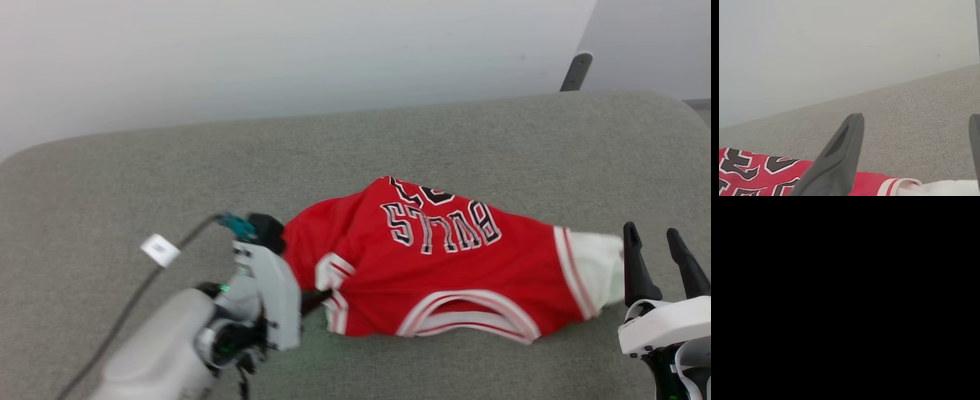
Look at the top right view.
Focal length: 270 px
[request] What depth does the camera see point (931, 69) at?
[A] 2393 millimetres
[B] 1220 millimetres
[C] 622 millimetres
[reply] C
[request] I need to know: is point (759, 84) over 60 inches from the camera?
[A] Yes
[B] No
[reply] B
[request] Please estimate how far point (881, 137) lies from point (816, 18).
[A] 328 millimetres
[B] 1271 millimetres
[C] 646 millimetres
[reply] A
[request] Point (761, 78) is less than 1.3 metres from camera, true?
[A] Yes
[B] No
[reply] A
